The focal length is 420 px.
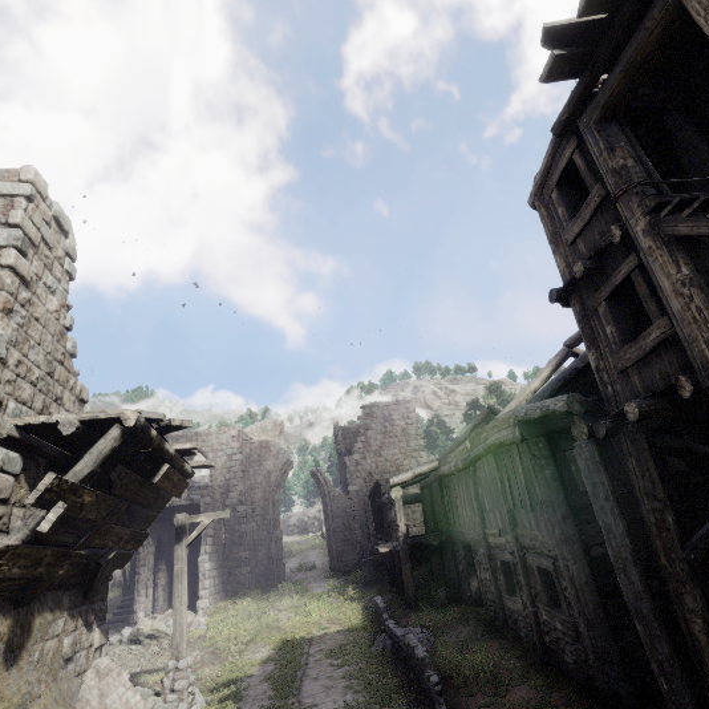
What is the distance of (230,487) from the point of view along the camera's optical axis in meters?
28.9

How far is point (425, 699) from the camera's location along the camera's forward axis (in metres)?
9.61

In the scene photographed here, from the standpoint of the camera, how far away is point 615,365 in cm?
761

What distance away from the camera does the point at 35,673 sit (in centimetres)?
720

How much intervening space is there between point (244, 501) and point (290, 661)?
16.5m

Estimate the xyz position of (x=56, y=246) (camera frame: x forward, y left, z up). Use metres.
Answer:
(9.05, 6.37, 2.31)

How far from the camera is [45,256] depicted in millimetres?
8564

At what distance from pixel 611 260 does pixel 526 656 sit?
32.7ft

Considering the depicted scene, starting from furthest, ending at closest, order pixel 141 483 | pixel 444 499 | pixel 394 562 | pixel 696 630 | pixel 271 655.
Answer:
pixel 394 562, pixel 444 499, pixel 271 655, pixel 141 483, pixel 696 630

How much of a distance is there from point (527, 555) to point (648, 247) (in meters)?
7.96

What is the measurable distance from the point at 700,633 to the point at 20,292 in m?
12.4

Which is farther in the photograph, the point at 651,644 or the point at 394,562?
the point at 394,562

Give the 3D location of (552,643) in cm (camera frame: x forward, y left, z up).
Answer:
(998, -463, -672)

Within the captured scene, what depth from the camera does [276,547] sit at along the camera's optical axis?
27.8m

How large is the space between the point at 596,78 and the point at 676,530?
7677 mm

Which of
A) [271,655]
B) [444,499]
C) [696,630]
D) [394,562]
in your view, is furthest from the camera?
[394,562]

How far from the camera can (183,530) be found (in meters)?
12.4

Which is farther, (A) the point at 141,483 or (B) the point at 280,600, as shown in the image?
(B) the point at 280,600

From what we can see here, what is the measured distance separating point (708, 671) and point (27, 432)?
11294mm

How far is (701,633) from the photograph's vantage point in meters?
6.46

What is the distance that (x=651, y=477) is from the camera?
23.8ft

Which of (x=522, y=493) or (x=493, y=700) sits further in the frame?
(x=522, y=493)

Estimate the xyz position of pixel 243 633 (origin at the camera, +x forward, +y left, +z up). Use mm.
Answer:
(16972, 4384, -11065)
